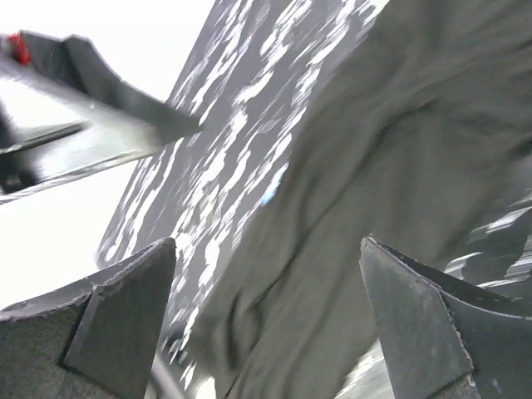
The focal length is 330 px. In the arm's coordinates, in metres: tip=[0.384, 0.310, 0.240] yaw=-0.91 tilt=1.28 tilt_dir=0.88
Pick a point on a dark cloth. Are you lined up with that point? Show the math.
Dark cloth: at (414, 135)
Spot straight below the gripper: (404, 283)
Error right in the image ≈ 0.035 m
Error up in the image ≈ 0.145 m
Image right, in the arm's axes = (cos(yaw), sin(yaw)) = (cos(-0.91), sin(-0.91)) = (0.614, -0.790)
Image up, in the arm's axes = (-sin(yaw), cos(yaw)) = (0.790, 0.614)
Move = error right × image right + error up × image up = 0.035 × (0.614, -0.790) + 0.145 × (0.790, 0.614) = (0.136, 0.061) m
Goal = tip + move = (0.384, 0.310) + (0.136, 0.061) = (0.520, 0.371) m
Length of the move = √(0.136² + 0.061²) = 0.149 m
Lined up (within 0.02 m)? 0.149 ≥ 0.02, so no
